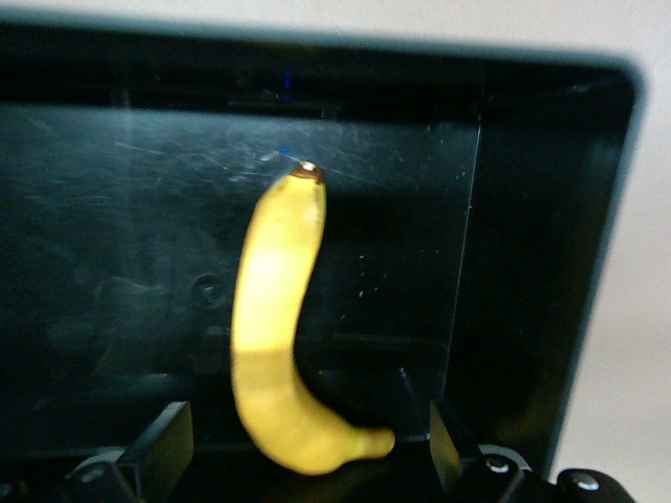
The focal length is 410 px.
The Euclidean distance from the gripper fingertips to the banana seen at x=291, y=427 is 2.9 in.
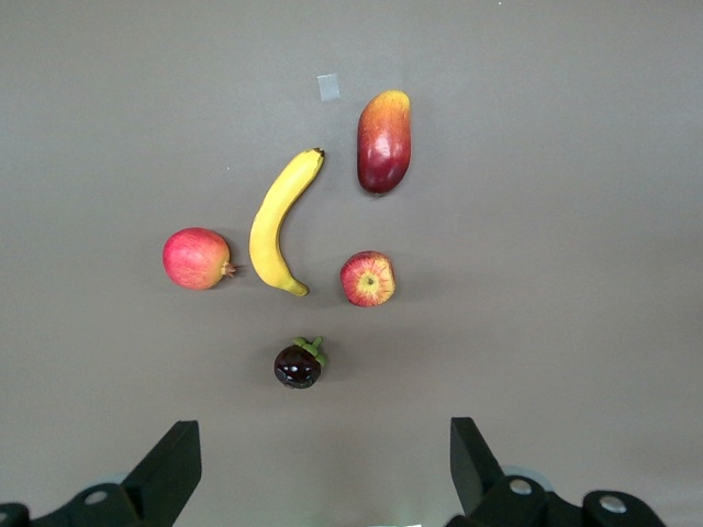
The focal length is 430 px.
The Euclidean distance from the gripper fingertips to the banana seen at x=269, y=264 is 15.2 in.
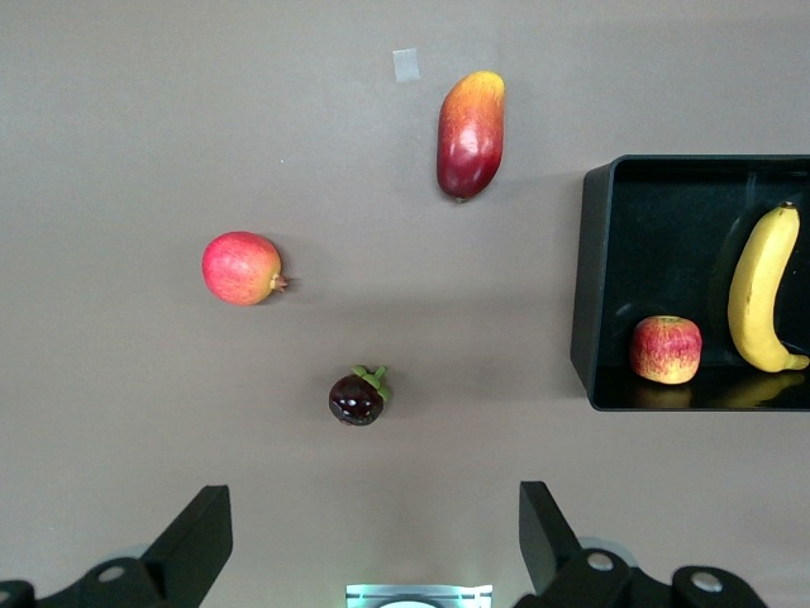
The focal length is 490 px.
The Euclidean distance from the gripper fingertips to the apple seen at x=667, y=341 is 17.4 in.
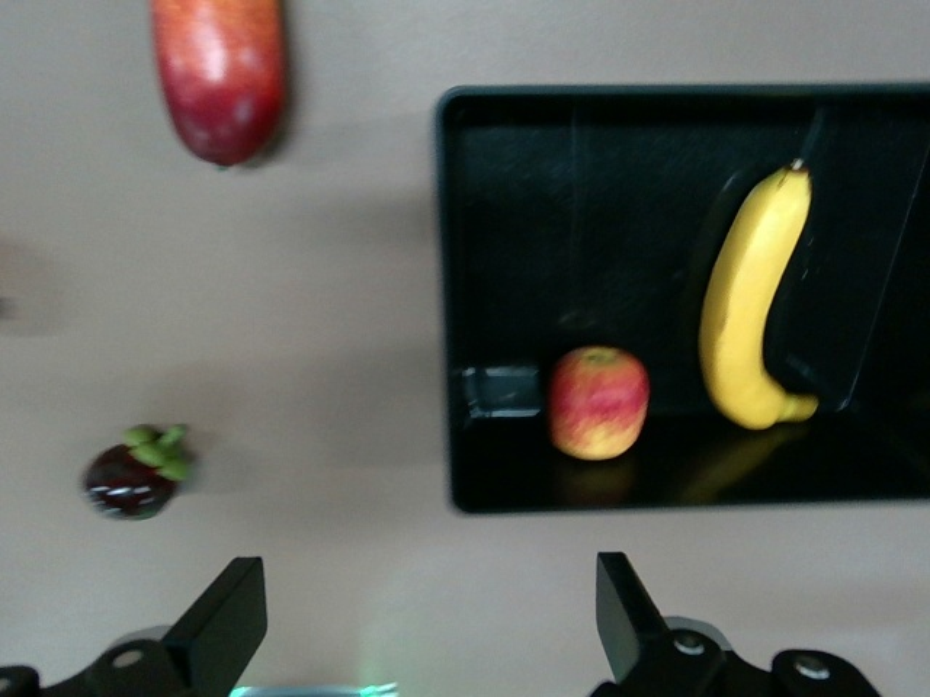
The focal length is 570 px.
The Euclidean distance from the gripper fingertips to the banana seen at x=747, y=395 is 12.2 in.
